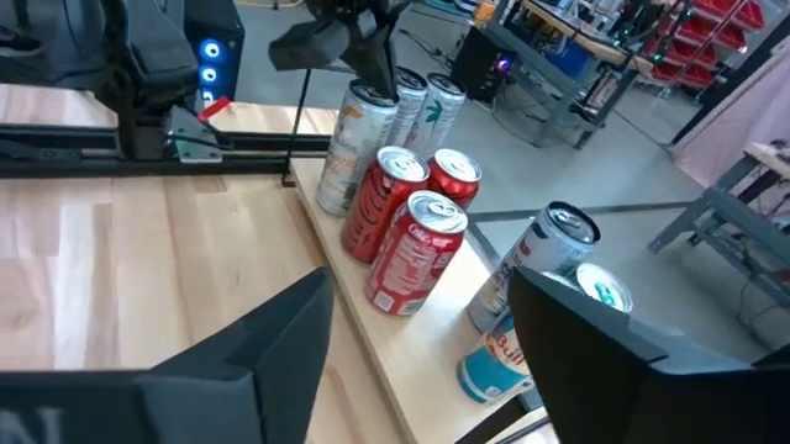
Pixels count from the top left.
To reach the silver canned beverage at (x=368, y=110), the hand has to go left.
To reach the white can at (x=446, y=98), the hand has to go right.
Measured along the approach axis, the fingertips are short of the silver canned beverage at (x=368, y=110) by 316 millimetres.
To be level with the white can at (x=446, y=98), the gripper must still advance 414 millimetres.
